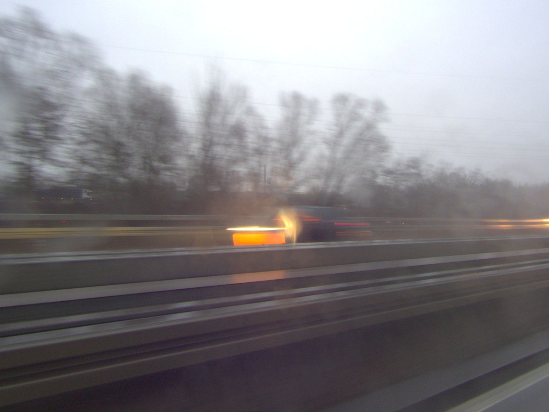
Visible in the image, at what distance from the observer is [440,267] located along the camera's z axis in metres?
5.11

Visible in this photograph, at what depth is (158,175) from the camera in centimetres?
1686

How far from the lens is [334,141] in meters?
34.5

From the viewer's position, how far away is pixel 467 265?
16.9 ft

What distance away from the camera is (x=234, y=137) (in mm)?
25502

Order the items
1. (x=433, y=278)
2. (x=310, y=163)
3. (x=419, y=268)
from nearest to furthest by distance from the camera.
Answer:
(x=433, y=278), (x=419, y=268), (x=310, y=163)

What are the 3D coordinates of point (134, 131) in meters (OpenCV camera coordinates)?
(-7.50, -3.81, 17.70)

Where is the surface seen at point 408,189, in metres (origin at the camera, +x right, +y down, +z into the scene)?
(10.38, -1.23, 26.94)

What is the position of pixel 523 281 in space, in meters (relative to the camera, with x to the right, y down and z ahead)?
(3.59, 1.04, 5.09)

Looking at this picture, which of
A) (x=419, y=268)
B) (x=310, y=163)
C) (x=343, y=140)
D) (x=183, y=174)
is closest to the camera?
(x=419, y=268)

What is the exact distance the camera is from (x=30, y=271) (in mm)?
9936

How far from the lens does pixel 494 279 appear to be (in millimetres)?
4634

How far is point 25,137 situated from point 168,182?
11.9m

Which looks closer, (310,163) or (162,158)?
(162,158)

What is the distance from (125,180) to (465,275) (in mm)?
17210

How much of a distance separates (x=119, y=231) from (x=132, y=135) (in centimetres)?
730

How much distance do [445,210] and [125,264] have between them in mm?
26410

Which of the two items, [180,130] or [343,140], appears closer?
[180,130]

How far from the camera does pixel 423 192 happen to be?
93.6 ft

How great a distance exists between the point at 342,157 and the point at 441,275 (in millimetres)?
29790

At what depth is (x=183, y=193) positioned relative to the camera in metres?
17.8

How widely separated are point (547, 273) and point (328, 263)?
4295 mm

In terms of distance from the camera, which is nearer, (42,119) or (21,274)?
(21,274)
